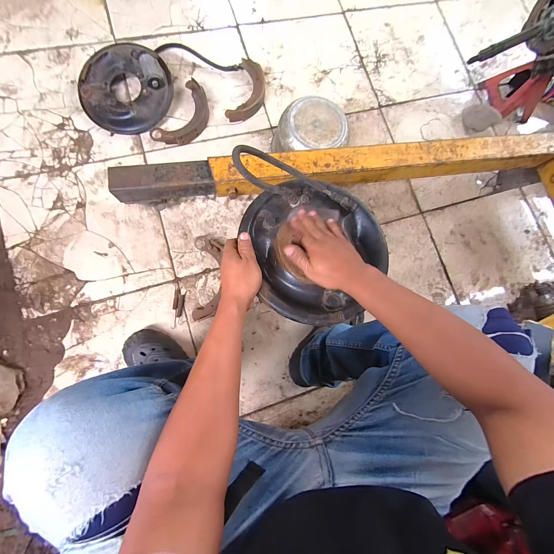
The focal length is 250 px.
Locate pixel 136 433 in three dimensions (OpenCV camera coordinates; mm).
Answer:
(-145, 162, 263)

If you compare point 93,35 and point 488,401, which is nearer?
point 488,401

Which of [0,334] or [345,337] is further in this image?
[0,334]

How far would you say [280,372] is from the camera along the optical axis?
701 millimetres

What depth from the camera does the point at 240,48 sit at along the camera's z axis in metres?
0.843

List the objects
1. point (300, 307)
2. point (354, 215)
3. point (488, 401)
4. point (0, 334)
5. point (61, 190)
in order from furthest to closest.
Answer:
point (61, 190) → point (0, 334) → point (354, 215) → point (300, 307) → point (488, 401)

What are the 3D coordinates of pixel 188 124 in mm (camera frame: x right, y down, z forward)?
(-268, -462, 772)

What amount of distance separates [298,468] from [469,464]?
0.747 feet

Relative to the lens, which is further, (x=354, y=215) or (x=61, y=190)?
(x=61, y=190)

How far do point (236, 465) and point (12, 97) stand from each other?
1.129 meters

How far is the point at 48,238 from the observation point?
0.696 m

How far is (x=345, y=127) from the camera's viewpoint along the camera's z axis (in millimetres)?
713

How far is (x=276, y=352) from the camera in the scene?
0.711 metres

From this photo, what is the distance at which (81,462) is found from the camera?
22.4cm

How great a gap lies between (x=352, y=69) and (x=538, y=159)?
2.118 feet

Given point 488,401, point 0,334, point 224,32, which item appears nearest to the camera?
point 488,401

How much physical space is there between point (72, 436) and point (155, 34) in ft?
3.652

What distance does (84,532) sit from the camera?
0.217 meters

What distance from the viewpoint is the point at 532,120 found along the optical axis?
1.007 m

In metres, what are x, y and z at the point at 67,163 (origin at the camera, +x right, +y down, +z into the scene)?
(-0.606, -0.328, 0.735)

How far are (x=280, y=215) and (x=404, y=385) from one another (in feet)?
1.104

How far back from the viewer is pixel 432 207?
2.786 ft

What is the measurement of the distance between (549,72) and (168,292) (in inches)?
46.49
